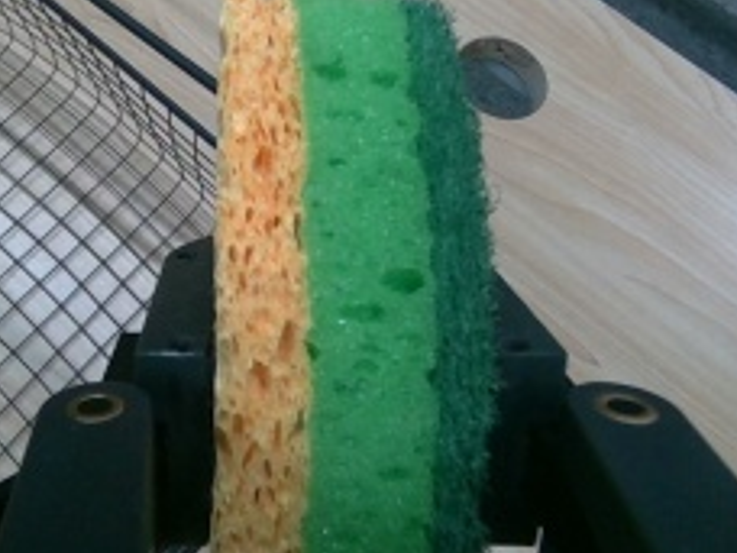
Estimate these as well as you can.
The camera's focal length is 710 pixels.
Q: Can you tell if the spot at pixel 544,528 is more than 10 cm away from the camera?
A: No.
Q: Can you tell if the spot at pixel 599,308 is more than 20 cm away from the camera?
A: Yes.
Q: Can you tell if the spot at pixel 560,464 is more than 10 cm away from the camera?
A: No.
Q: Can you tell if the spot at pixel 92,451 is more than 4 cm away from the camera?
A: Yes.
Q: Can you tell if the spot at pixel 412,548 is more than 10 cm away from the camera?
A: No.
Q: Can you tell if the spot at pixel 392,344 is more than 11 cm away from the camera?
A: No.
